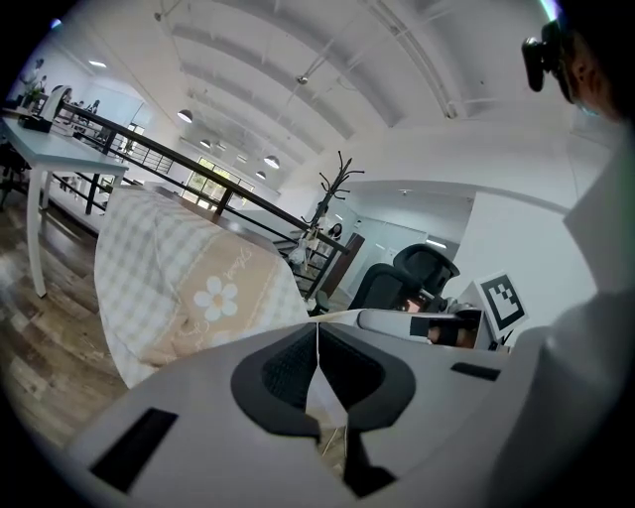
> Say the depth of the surface at (428, 157). (Unit: metres)
about 1.56m
> how far between the surface at (237, 137) and the surface at (375, 159)
(Unit: metres)
about 5.24m
> Camera distance of the surface at (418, 317)? (Unit: metres)
about 0.13m
> How far is the surface at (206, 214) from me, looking through this camera? (Unit: metres)
about 0.83m
